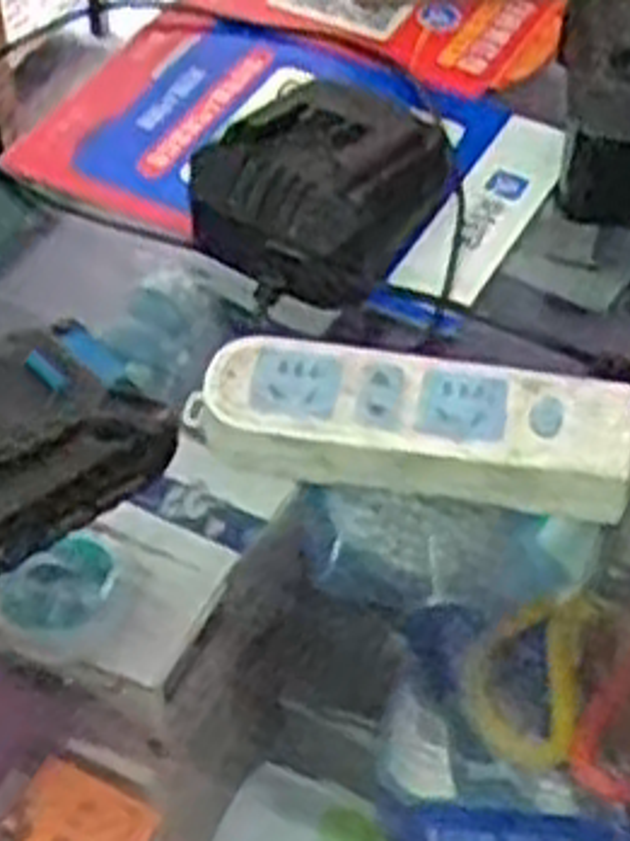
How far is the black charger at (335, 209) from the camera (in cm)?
68.5
